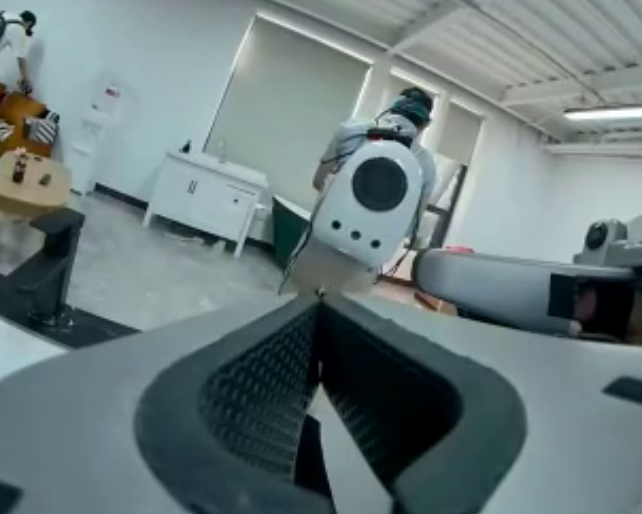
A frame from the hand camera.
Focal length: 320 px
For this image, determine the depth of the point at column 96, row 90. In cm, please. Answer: 259.6 cm
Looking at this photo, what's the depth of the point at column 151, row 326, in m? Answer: 1.803 m
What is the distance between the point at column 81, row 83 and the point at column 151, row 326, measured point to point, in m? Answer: 2.872 m
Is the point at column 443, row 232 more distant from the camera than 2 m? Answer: Yes
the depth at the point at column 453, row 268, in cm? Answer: 14.5 cm
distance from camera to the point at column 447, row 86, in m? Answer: 3.719 m
